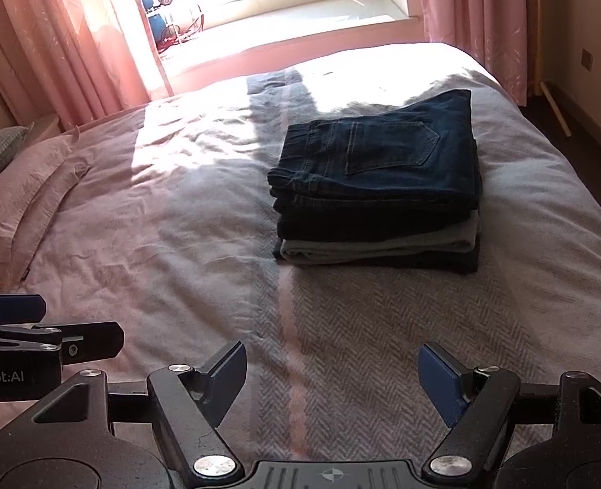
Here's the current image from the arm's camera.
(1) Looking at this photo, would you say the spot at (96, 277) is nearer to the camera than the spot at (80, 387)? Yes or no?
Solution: no
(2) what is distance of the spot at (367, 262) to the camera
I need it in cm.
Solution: 54.6cm
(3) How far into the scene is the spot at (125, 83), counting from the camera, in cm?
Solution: 166.4cm
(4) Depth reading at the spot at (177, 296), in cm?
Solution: 61.3cm
